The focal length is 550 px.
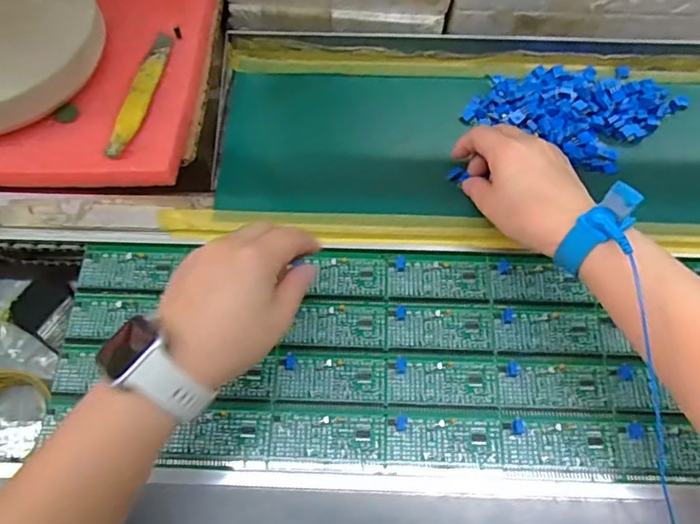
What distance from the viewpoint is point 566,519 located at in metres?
0.351

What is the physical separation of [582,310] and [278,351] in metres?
0.234

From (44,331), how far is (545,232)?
428mm

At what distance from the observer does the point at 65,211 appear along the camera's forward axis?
0.444 meters

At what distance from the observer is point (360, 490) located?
35.8cm

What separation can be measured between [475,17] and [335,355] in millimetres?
373

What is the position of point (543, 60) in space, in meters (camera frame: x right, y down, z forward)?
(0.180, -0.187, 0.507)

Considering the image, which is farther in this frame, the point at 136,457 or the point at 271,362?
the point at 271,362

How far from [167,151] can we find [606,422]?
15.10 inches

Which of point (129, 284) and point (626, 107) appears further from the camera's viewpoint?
point (626, 107)

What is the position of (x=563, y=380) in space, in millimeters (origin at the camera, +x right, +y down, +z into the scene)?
(156, 86, 399)

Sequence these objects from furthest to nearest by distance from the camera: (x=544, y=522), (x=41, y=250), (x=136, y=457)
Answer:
(x=41, y=250), (x=544, y=522), (x=136, y=457)

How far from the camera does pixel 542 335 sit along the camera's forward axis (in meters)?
0.412

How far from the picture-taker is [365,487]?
36.1 cm

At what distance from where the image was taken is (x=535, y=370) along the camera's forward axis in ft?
1.315

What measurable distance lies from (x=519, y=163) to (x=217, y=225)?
0.776 feet

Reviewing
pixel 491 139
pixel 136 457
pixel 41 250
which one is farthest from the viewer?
pixel 41 250

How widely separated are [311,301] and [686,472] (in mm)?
286

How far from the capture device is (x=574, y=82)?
48.2cm

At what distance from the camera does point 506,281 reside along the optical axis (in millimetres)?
430

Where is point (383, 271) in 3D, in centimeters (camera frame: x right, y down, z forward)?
(2.6, 0.7, 43.5)

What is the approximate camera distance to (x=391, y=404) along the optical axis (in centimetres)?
39.3

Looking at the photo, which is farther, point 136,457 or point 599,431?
point 599,431
